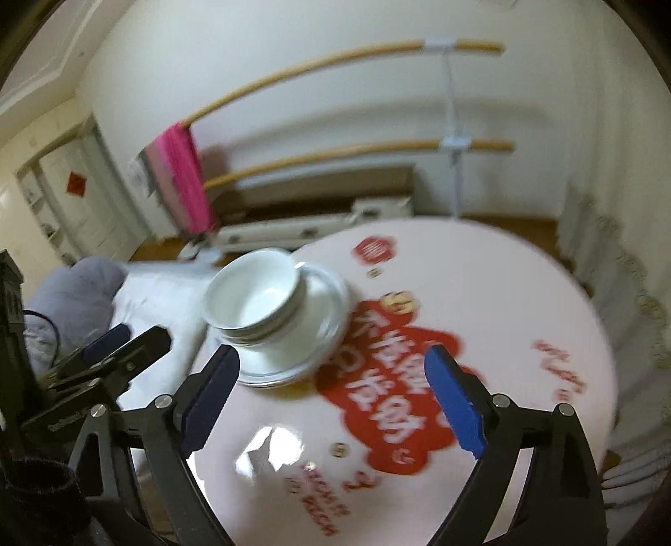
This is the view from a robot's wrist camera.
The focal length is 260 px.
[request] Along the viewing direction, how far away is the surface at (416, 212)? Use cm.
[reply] 159.5
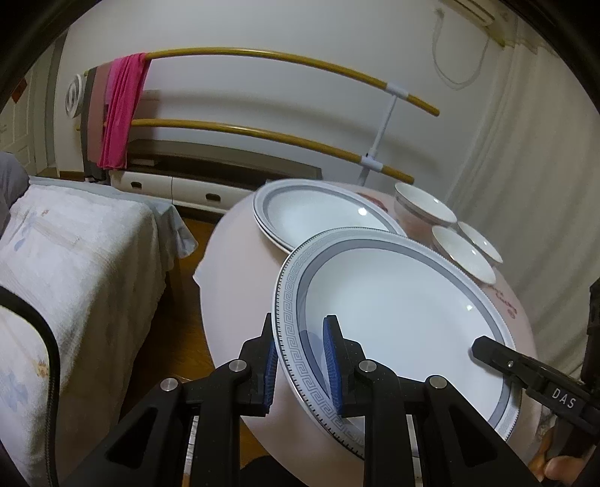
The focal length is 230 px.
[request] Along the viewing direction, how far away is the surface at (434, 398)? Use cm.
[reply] 6.0
